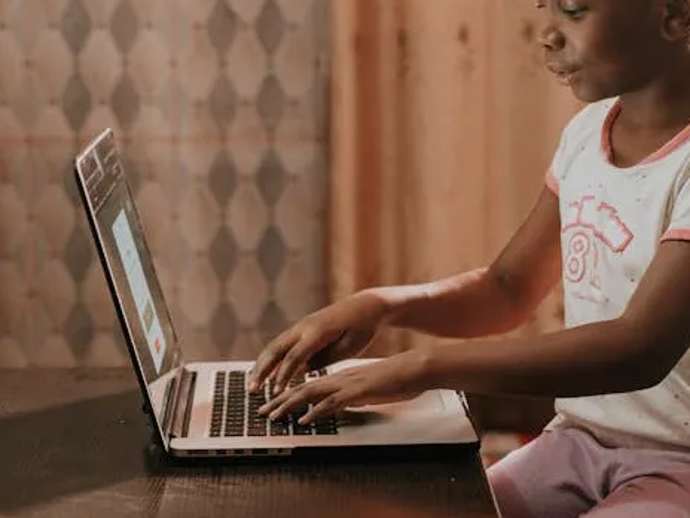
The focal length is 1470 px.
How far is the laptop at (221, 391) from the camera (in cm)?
124.6
